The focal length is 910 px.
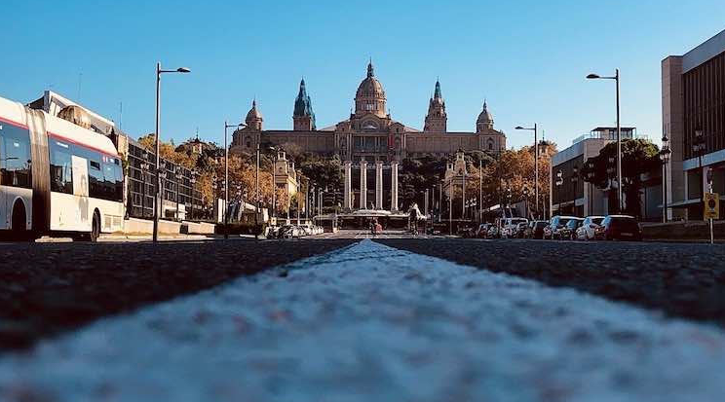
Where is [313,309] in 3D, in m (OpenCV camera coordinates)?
(-0.11, 0.24, 2.03)

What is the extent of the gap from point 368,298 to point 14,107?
22897 mm

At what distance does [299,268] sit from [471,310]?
2.82 m

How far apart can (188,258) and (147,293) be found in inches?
150

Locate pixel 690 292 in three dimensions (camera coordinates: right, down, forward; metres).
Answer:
(0.91, 0.25, 2.49)

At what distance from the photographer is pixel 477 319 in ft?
5.58

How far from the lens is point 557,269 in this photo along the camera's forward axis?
4.64 metres

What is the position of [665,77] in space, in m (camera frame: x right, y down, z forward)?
(25.93, -10.61, 76.94)

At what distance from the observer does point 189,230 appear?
66.1m

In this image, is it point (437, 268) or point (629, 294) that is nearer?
point (629, 294)

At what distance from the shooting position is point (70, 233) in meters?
27.8

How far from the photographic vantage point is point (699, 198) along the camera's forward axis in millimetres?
70063

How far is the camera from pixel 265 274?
399cm

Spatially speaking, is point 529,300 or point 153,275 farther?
point 153,275

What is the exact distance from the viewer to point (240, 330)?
152 centimetres

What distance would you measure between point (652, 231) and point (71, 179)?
115 feet

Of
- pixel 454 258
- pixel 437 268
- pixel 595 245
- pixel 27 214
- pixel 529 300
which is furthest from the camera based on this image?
pixel 27 214

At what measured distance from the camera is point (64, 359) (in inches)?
42.2

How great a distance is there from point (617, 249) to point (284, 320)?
8.81 m

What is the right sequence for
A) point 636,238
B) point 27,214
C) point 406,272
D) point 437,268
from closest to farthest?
1. point 406,272
2. point 437,268
3. point 27,214
4. point 636,238

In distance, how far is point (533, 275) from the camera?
3922mm

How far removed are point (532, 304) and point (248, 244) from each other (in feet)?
32.4

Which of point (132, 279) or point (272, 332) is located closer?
point (272, 332)
